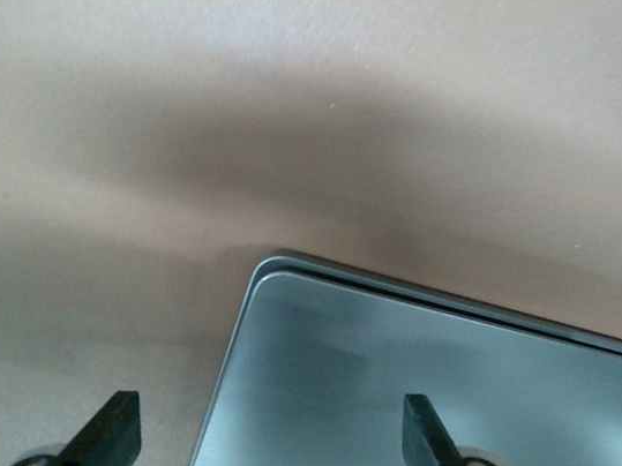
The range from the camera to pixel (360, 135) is 0.143 m.
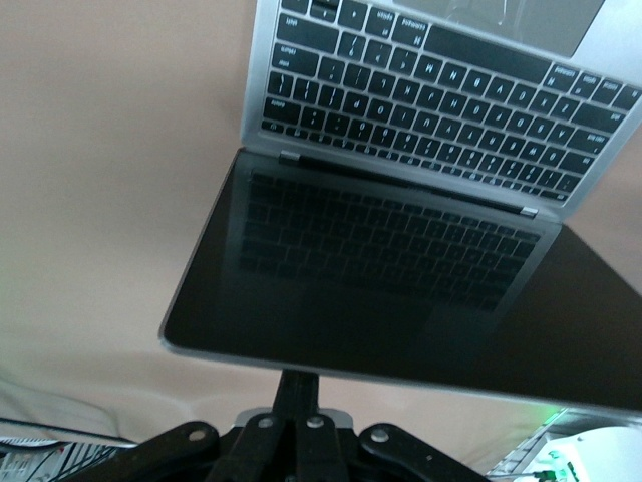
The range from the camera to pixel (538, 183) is 0.333 m.
